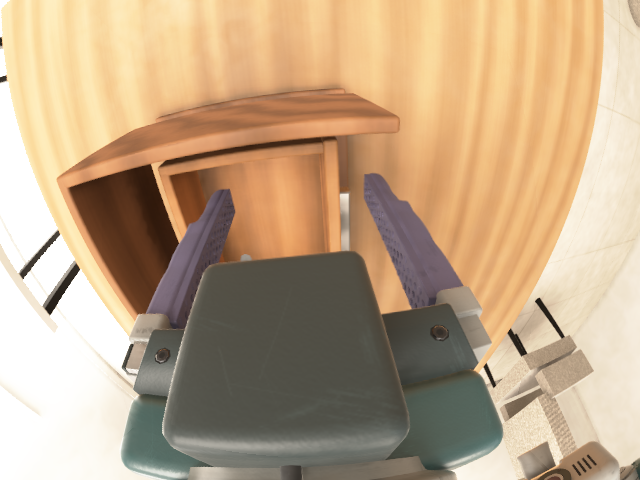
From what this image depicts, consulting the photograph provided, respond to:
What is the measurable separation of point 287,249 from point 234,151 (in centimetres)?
14.4

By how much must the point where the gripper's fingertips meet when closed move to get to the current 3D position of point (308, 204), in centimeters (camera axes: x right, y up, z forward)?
(0.3, 0.5, 9.5)

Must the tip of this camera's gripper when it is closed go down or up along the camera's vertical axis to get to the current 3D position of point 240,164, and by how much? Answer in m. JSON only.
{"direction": "up", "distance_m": 0.038}

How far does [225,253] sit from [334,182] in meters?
0.17

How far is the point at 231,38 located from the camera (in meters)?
0.19

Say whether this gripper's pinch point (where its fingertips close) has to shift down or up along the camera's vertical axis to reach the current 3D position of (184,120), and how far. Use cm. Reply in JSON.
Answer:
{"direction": "up", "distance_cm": 4.9}

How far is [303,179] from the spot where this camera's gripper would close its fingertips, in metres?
0.08

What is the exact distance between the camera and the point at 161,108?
217 mm

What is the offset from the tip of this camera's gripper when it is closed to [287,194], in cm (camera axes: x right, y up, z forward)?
(-1.7, 1.3, 8.7)

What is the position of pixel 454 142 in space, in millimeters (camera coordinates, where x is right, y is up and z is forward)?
(145, 105, 262)

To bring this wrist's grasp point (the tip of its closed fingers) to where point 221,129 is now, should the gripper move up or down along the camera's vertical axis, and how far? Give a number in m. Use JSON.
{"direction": "up", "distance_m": 0.018}

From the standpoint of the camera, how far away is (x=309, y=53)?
205 mm

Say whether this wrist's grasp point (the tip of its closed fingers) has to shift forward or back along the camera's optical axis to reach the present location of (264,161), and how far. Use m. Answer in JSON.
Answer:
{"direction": "forward", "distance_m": 0.066}

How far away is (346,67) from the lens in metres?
0.21

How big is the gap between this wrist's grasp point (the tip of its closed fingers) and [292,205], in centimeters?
9.5

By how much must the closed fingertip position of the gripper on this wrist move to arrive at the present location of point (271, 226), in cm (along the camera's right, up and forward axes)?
(-3.4, -1.5, 10.6)

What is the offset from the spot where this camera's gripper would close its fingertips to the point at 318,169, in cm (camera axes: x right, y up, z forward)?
(1.2, 3.4, 7.5)

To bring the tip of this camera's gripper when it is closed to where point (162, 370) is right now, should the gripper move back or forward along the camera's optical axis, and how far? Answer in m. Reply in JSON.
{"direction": "back", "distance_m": 0.112}

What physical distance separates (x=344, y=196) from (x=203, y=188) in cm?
13.1

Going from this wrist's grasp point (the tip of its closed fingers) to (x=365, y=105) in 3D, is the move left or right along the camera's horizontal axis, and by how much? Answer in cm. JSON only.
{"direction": "right", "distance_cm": 3.7}
